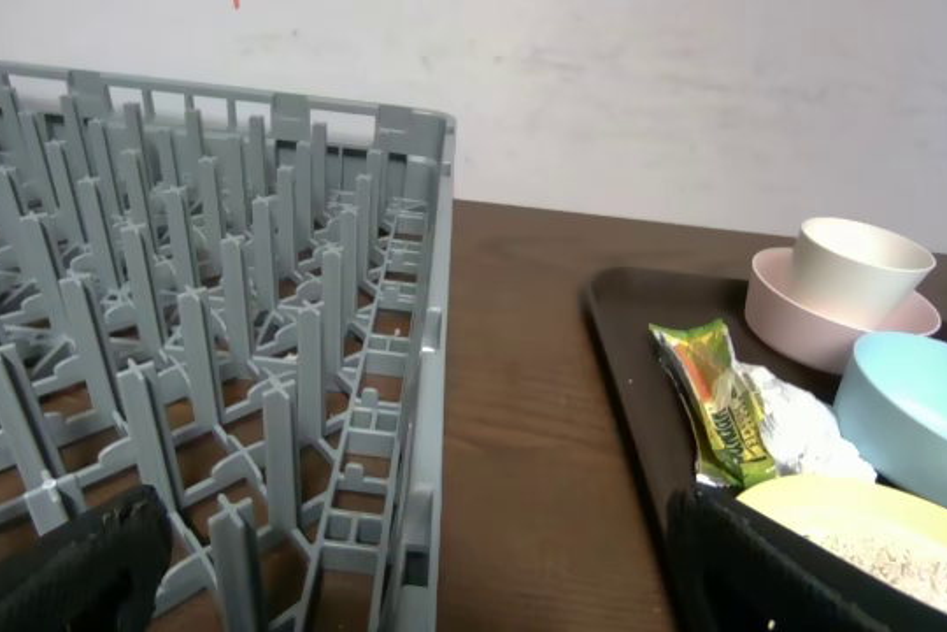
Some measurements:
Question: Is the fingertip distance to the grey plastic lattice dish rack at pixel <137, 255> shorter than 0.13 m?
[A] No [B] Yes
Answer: A

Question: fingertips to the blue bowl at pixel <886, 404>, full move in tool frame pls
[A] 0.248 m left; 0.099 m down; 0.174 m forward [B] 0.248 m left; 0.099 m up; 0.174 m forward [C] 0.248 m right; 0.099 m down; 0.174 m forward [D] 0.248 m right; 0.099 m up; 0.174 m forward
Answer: C

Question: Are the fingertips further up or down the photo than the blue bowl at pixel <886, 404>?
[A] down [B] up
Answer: A

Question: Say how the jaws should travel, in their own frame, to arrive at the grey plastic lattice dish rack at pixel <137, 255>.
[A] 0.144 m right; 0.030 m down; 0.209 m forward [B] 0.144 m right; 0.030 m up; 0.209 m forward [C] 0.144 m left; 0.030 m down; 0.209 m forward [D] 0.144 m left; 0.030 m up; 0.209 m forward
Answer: C

